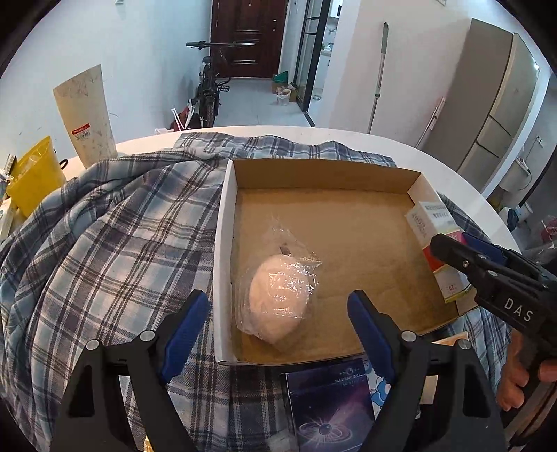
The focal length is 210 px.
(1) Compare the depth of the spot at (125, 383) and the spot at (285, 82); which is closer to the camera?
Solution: The spot at (125, 383).
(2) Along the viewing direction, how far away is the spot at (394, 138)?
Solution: ~4.5 feet.
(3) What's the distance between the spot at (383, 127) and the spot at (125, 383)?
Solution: ~5.7 feet.
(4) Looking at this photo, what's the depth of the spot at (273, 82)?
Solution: ~8.2 feet.
